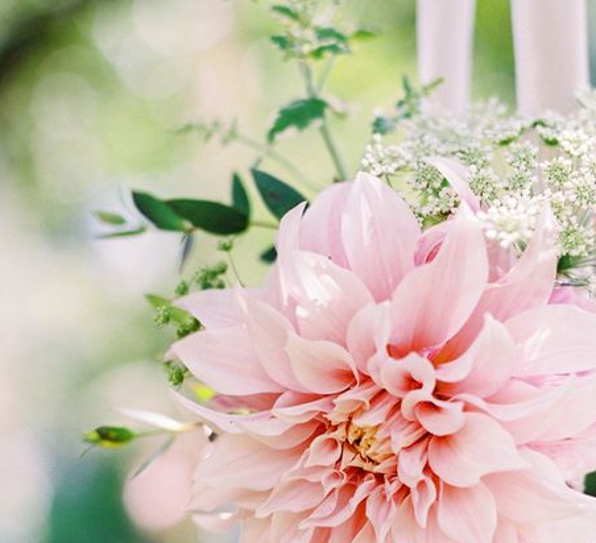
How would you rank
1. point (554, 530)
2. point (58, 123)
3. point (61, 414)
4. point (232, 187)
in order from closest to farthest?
1. point (554, 530)
2. point (232, 187)
3. point (58, 123)
4. point (61, 414)

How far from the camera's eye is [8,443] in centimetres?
513

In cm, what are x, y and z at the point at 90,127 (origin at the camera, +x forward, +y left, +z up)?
(330, 58, 41)

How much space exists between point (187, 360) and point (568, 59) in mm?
284

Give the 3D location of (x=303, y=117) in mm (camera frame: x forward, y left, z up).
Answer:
(652, -4, 87)

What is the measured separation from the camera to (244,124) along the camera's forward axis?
3.46 meters

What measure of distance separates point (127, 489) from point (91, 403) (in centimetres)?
83

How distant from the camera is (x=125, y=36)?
327cm

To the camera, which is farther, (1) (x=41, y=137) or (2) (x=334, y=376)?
(1) (x=41, y=137)

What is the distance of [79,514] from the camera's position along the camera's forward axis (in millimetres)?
5114

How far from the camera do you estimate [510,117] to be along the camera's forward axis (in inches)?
24.4

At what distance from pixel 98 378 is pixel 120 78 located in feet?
7.33

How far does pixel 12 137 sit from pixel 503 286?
2.84 metres

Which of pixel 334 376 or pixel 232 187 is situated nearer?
pixel 334 376

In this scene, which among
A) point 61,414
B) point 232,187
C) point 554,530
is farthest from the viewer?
point 61,414

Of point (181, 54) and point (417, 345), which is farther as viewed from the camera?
point (181, 54)

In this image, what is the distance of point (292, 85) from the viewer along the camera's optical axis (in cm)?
327

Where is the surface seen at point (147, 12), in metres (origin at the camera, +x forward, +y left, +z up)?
(3.31, 0.42, 0.73)

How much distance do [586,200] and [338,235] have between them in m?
0.12

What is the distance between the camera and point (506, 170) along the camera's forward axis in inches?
23.2

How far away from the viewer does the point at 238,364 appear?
0.55 meters

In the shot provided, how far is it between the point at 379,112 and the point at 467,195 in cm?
12

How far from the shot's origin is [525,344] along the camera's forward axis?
1.69 ft
